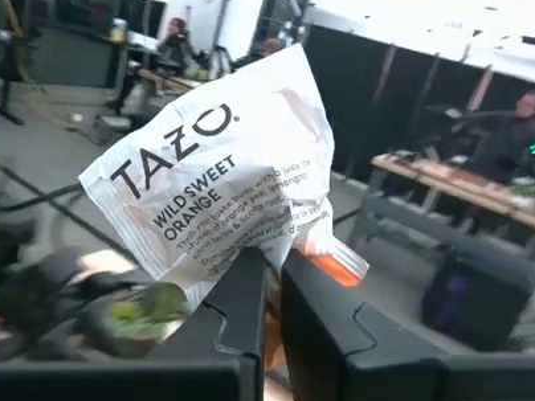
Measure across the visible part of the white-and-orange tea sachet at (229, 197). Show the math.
Physical span ~ 5.6 cm
Endpoints: (121, 235), (331, 162)
Span in pixels = sqrt((331 - 121)**2 + (235 - 162)**2) = 222 px
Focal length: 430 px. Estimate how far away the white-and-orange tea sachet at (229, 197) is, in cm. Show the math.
Depth = focal length * physical span / span in pixels = 430 * 5.6 / 222 = 10.8 cm
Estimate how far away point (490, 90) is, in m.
4.181
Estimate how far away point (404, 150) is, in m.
3.356
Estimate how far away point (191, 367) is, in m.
0.035
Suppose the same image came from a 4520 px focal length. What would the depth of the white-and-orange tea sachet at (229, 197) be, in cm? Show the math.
Depth = focal length * physical span / span in pixels = 4520 * 5.6 / 222 = 114.0 cm
